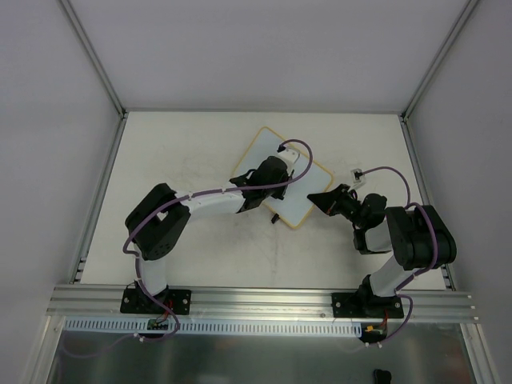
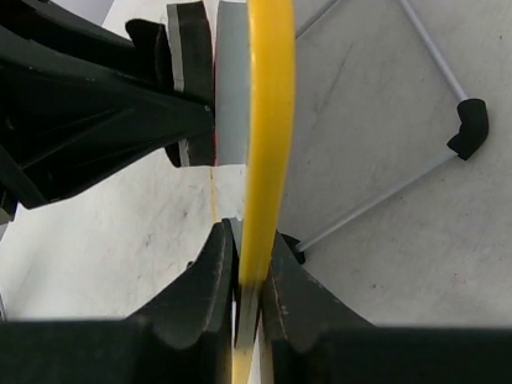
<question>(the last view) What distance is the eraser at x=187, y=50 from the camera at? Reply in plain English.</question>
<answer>Around 0.197 m.</answer>
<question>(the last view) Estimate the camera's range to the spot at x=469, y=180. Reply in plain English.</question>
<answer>The spot at x=469, y=180 sits about 0.192 m away.</answer>
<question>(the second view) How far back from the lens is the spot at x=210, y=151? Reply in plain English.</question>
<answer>The depth is 0.221 m.</answer>
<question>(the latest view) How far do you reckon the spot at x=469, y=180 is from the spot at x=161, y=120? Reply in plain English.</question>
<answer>That's roughly 0.127 m.</answer>
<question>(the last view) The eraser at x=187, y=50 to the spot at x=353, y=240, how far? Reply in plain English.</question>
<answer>Looks like 0.114 m.</answer>
